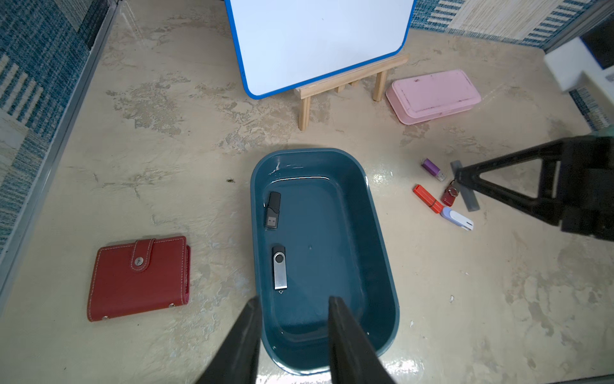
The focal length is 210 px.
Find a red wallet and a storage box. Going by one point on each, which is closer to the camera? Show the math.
Red wallet: at (141, 271), depth ~ 26.2 cm
Storage box: at (425, 98), depth ~ 42.9 cm
Depths: 26.2 < 42.9
Closer: red wallet
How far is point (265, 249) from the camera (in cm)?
30.5
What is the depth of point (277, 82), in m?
0.303
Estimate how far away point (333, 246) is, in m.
0.327
